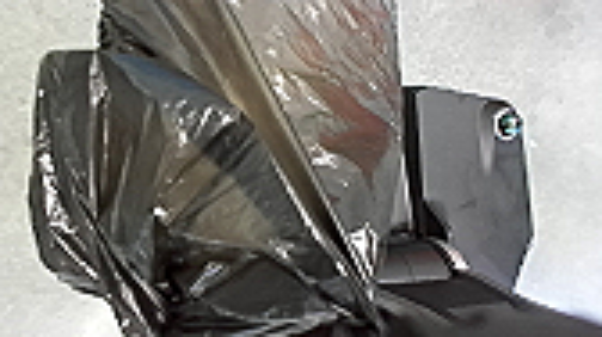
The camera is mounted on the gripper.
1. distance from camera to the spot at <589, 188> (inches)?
42.9 in.
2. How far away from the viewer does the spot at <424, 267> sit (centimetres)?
39.9 cm.
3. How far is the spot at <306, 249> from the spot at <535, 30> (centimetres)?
124.0 cm.
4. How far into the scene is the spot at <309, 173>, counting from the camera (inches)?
5.4 in.
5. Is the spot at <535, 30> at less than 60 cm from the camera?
Nope.
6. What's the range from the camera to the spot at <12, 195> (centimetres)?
61.9 cm.
